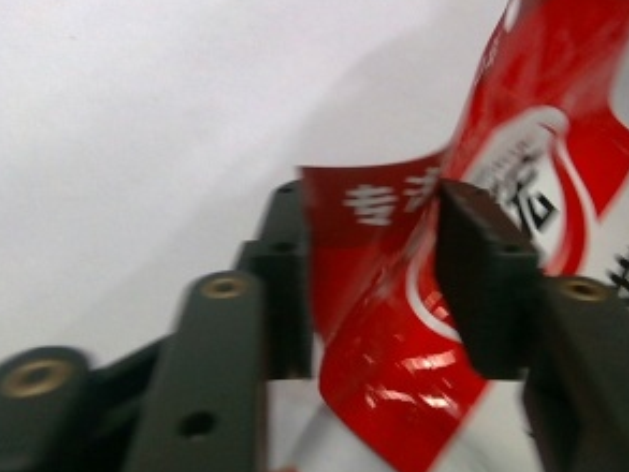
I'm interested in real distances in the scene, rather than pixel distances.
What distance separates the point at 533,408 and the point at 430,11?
0.185 metres

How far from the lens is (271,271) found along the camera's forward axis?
0.081 meters

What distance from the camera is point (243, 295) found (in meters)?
0.074

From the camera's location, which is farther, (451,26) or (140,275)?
(451,26)

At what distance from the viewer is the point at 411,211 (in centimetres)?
10.7

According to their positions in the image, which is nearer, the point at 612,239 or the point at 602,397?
the point at 602,397

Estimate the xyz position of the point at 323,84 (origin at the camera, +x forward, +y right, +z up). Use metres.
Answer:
(0.174, 0.003, 0.057)

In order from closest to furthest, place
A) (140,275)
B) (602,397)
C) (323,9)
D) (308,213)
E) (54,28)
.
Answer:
(602,397) → (308,213) → (140,275) → (54,28) → (323,9)

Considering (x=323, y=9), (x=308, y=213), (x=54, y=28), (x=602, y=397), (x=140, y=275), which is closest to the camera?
(x=602, y=397)

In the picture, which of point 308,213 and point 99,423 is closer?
point 99,423

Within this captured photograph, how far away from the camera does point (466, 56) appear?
19.2 centimetres

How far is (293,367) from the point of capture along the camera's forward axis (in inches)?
3.33

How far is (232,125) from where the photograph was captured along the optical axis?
16.0cm

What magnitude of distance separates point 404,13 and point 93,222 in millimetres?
153

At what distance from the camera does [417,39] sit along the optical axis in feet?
0.635

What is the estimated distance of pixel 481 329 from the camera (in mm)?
80

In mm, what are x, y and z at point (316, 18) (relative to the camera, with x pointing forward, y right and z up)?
(193, 1, 91)

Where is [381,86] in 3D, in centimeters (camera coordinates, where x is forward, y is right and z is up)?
(17.7, 2.6, 5.7)

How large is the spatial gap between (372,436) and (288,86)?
121 mm

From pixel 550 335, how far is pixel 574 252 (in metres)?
0.088

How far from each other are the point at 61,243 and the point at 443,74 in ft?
0.489

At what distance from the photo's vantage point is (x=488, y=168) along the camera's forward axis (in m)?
0.140
